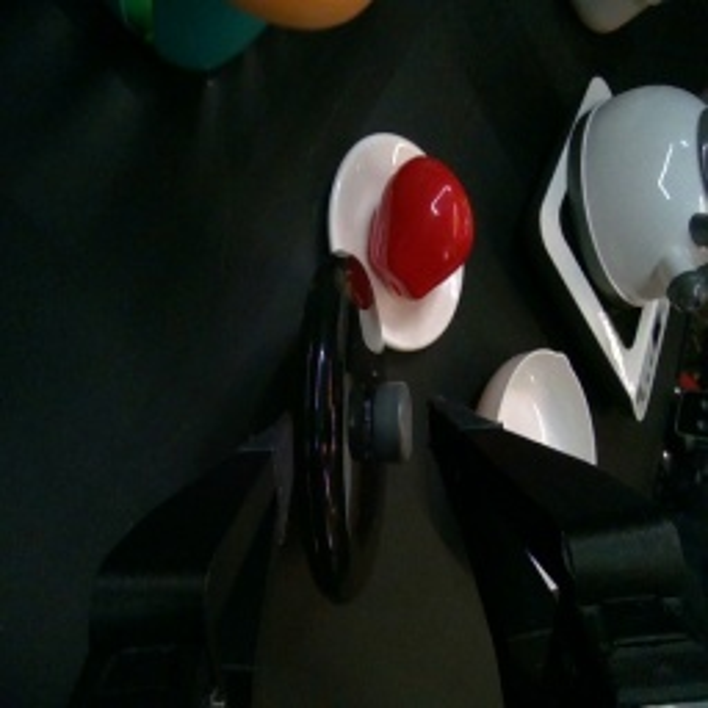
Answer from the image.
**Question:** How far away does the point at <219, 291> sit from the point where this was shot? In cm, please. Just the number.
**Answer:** 21.1

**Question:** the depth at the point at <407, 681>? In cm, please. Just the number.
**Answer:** 25.7

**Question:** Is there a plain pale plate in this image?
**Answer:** yep

